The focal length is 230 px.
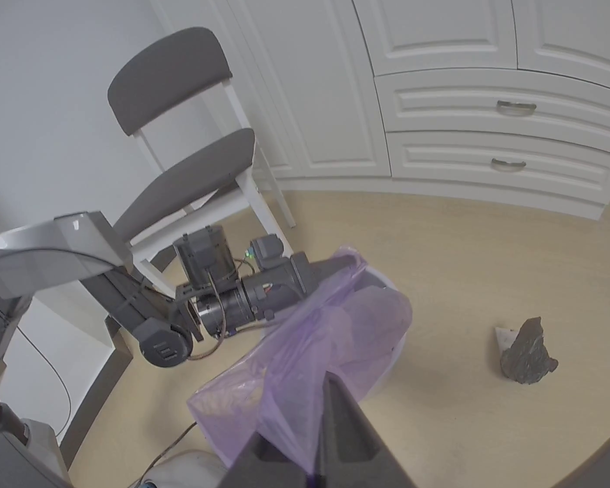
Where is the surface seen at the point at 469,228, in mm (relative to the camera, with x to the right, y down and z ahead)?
(521, -54, 618)

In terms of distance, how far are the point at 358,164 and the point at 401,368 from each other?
2.345ft

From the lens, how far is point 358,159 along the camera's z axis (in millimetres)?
827

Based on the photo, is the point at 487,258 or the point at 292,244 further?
the point at 292,244

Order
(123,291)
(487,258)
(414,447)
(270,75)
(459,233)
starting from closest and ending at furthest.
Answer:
1. (123,291)
2. (414,447)
3. (487,258)
4. (459,233)
5. (270,75)

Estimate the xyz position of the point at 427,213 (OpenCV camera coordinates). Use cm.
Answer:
(42.7, -10.9, 72.9)

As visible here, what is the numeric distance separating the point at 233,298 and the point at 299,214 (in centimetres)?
77.1

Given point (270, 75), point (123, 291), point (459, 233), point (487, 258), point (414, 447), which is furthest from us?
point (270, 75)

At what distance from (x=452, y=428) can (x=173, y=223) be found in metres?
0.691

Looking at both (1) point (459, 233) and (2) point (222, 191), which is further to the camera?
(1) point (459, 233)

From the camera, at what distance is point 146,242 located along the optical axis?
43.2cm

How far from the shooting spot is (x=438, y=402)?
0.351m

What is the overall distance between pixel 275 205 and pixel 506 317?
3.333 ft

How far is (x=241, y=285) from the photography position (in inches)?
10.03

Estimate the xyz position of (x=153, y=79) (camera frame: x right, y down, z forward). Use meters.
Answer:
(-0.438, -0.481, 0.499)

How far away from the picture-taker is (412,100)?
56.6cm

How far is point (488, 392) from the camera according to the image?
0.318 metres

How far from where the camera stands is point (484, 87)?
424 mm

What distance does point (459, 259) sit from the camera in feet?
1.846

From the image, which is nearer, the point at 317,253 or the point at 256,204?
the point at 256,204

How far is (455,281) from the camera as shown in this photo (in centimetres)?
52.3

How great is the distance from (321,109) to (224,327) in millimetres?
773

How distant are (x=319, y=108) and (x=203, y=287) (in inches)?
29.54
